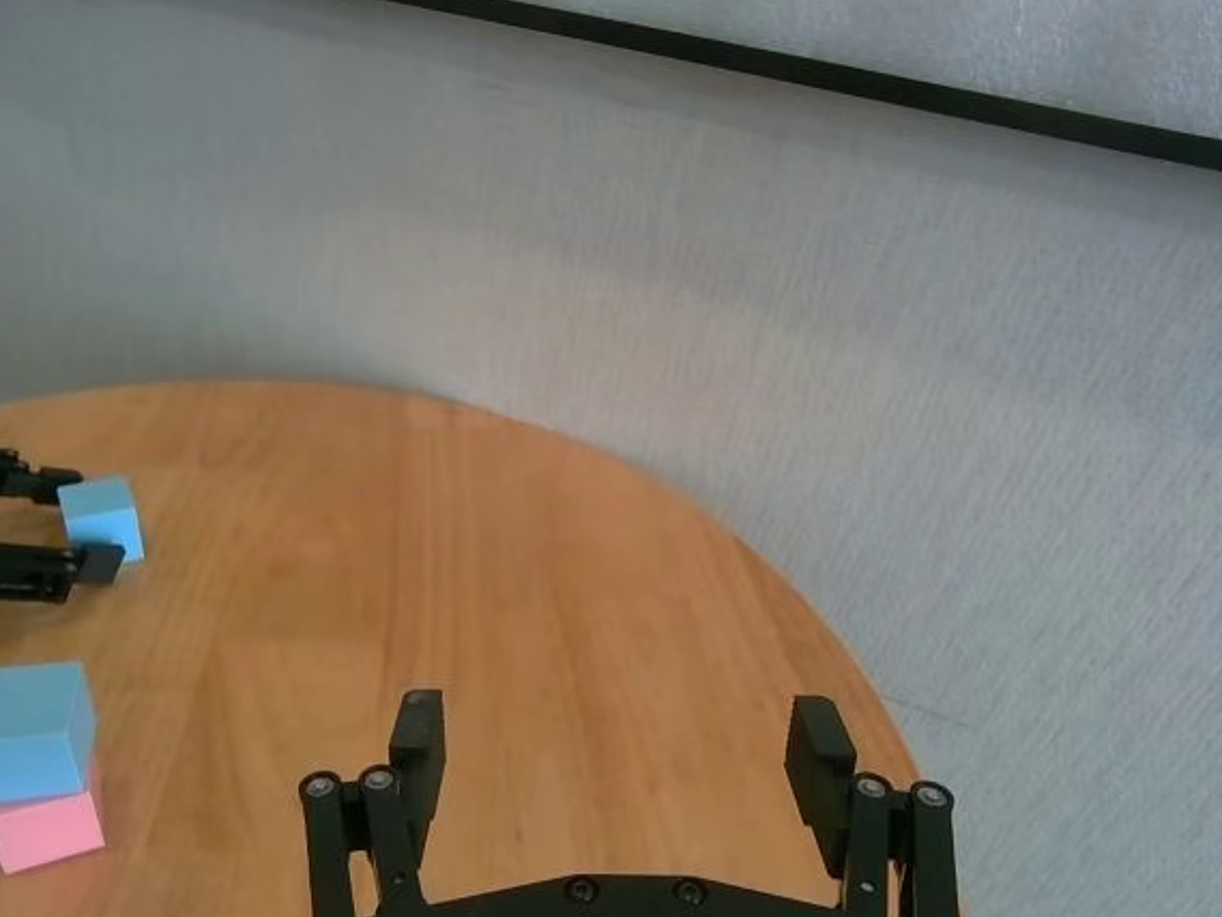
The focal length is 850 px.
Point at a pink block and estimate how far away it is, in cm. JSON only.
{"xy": [31, 834], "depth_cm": 27.1}
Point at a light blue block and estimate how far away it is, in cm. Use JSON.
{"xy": [26, 731], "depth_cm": 25.5}
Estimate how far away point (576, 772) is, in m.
0.344
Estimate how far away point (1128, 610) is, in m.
0.479
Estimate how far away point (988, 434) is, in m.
0.464
